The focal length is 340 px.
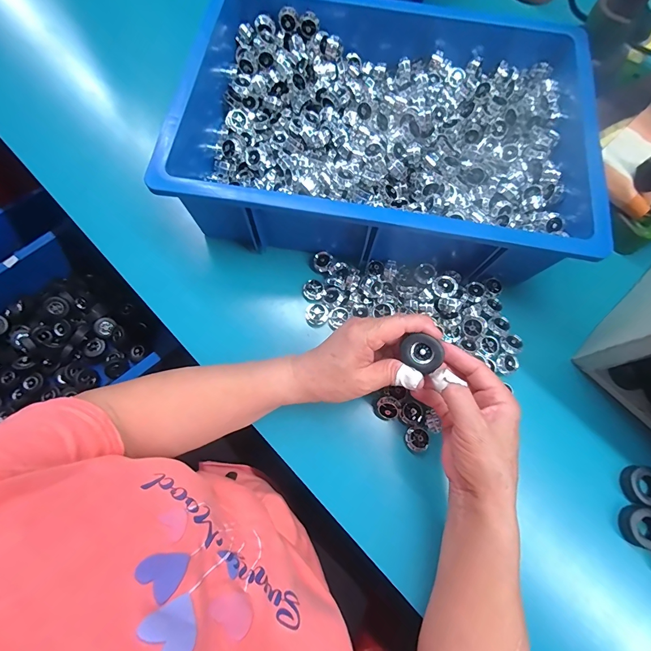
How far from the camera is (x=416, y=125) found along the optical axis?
1.314 ft

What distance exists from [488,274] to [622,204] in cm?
19.4

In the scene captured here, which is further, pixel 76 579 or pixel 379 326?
pixel 379 326

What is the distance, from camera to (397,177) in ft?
1.312

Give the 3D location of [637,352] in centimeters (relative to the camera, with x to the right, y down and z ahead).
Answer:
(29.7, 2.6, 32.8)

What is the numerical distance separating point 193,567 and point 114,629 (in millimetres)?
51

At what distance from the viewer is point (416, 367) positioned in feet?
1.007

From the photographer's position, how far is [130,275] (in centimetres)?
47.4

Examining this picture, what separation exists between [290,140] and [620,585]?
591mm

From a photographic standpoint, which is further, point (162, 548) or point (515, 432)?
point (515, 432)

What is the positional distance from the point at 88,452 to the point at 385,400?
263mm

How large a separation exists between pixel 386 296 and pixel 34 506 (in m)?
0.339

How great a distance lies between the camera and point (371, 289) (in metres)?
0.391

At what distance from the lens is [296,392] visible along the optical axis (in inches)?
12.51

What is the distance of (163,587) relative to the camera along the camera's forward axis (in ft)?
0.638

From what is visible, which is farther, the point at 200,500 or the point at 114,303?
the point at 114,303

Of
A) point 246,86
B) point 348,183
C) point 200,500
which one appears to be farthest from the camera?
point 246,86

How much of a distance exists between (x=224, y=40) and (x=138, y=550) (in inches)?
21.92

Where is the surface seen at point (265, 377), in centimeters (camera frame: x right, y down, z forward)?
(-5.6, 4.9, 32.3)

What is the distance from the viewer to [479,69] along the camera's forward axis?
0.457 meters

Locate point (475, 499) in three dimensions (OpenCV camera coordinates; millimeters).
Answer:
(119, 137, 272)

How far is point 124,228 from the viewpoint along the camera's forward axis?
47.2cm

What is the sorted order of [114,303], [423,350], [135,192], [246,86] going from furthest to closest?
[114,303] > [135,192] > [246,86] > [423,350]
